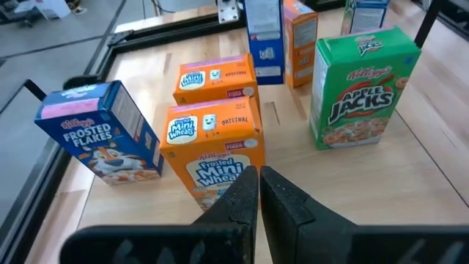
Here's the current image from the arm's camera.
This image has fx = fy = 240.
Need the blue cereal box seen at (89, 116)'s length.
130 millimeters
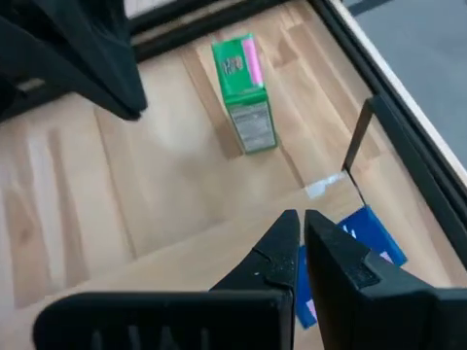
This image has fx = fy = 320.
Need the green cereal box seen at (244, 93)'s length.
130 millimeters
